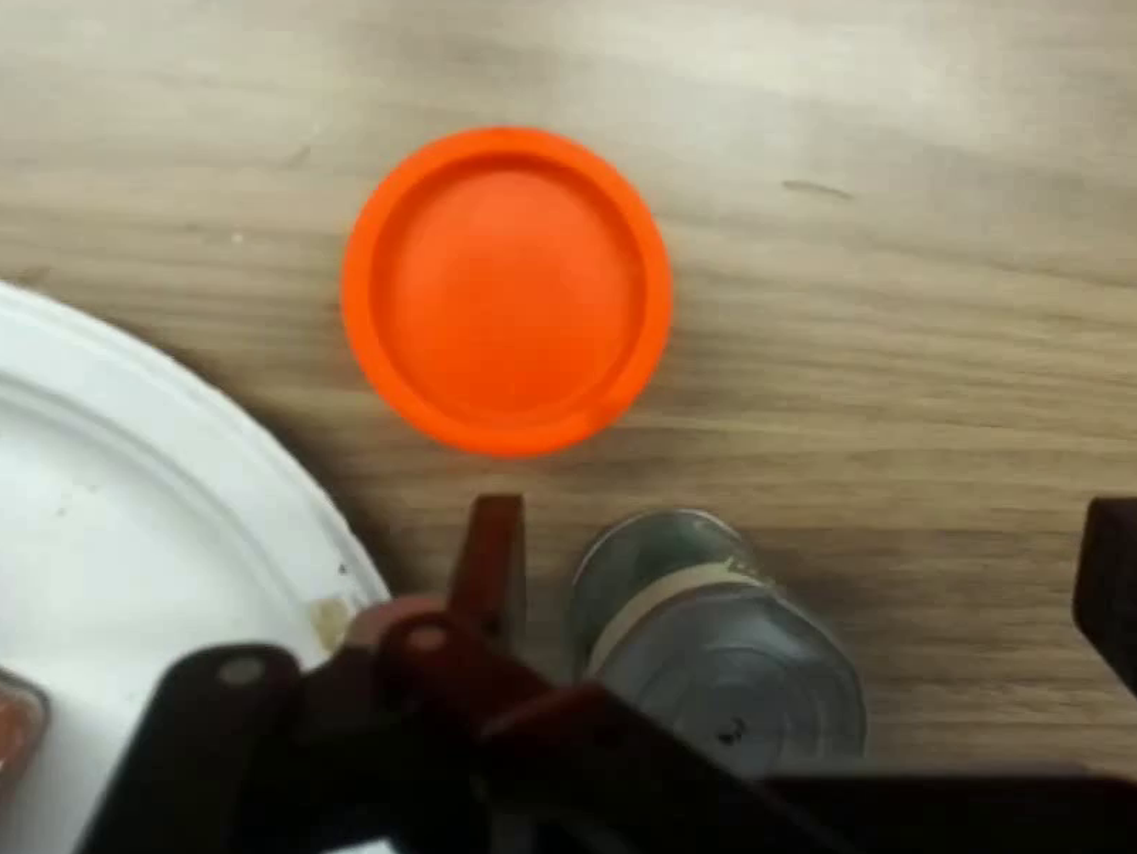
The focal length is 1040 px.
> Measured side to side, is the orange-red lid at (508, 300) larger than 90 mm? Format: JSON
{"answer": false}
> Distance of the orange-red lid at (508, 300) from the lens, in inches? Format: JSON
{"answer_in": 6.4}
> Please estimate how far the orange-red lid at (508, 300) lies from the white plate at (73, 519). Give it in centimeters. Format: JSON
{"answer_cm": 10.9}
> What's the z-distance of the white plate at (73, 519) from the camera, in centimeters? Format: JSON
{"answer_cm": 20.7}
